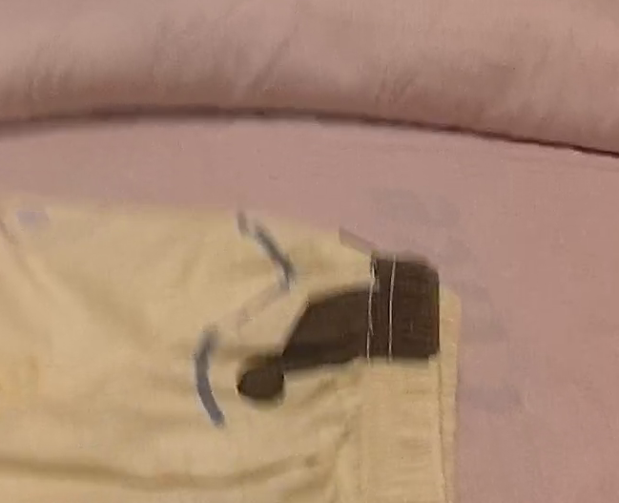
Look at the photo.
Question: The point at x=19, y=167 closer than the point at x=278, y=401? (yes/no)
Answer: no

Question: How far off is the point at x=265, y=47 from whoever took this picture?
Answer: 323 millimetres

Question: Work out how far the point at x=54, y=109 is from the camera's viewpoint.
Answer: 335 millimetres

